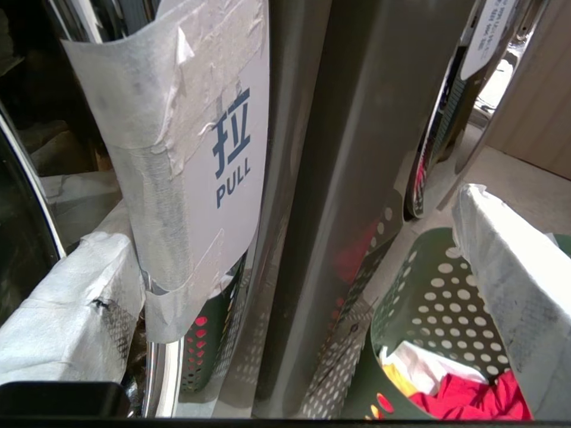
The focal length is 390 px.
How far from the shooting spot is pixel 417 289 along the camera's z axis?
0.499 metres

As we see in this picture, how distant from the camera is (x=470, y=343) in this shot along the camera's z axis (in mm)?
507

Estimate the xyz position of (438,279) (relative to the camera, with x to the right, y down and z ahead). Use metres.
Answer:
(0.189, 0.081, 0.480)

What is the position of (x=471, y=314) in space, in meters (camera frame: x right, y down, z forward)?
(0.234, 0.127, 0.486)

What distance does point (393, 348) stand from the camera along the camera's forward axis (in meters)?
0.565

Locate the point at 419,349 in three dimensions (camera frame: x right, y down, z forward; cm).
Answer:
(19.0, 19.3, 54.8)

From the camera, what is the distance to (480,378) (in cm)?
52.5

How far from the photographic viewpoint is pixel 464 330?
0.501 m

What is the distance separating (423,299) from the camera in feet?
1.652

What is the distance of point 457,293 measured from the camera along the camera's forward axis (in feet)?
1.572

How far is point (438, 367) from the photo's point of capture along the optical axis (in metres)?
0.539

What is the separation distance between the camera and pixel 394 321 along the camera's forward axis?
1.781 ft
